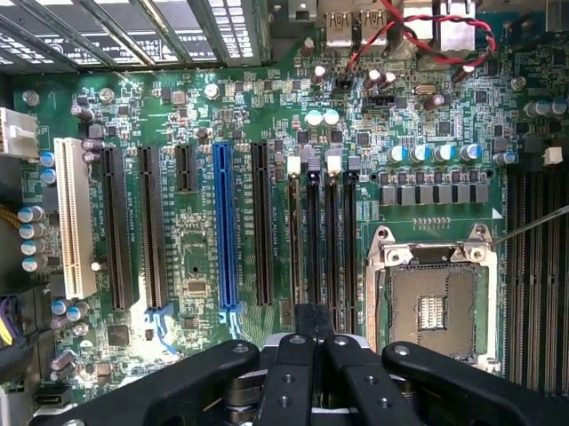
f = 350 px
[request] Give the depth of the motherboard at (196, 240) relative to the camera. Tell me briefly.
[reply] Roughly 20.2 centimeters from the viewpoint.
[request] What's the spatial distance between the motherboard at (196, 240) and point (514, 319)? Tell me briefly.
[reply] ~19.0 centimeters
[request] What's the z-distance of point (469, 132) from the camera? Tell me briefly.
[reply] Somewhere near 19.7 centimeters.
